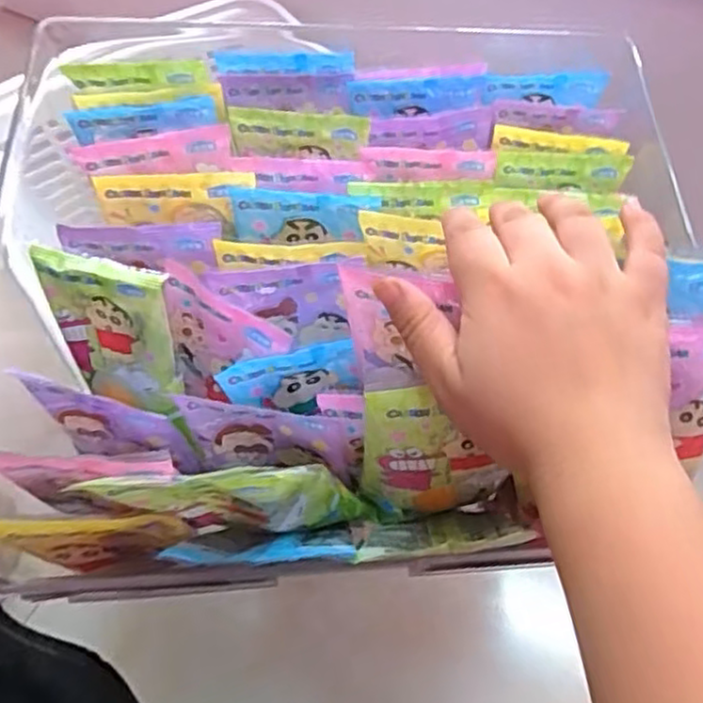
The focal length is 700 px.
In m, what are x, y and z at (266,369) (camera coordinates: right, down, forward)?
(-0.039, 0.007, 0.342)

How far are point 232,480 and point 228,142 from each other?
20.3 cm

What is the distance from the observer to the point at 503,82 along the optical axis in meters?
0.398

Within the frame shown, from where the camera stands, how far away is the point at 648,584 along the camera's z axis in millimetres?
211

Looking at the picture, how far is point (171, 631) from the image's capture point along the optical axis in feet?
2.116

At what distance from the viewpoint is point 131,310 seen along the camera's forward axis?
34.9cm

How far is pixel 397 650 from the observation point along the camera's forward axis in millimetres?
612

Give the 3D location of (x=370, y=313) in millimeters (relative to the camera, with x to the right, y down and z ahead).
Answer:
(9, -17, 307)

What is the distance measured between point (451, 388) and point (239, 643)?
0.460 m

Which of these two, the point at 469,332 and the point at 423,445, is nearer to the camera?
the point at 469,332

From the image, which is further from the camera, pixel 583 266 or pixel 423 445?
pixel 423 445

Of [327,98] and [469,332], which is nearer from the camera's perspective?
[469,332]

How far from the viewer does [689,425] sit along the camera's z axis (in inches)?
11.42

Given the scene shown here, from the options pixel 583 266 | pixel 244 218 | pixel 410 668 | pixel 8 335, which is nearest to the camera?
pixel 583 266

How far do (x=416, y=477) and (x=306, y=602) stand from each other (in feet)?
1.195

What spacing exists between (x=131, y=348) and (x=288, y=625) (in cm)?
36.2

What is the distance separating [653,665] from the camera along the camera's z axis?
20.5cm

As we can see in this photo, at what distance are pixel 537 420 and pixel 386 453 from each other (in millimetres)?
86

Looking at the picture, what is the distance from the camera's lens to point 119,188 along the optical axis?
0.371m

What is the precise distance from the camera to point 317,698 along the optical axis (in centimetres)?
60.8

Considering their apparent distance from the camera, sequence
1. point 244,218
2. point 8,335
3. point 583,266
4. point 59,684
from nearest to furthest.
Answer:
point 583,266 → point 244,218 → point 59,684 → point 8,335

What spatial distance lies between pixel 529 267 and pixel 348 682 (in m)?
0.467

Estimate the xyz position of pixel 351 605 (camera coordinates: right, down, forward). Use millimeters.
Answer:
(3, 216, 633)
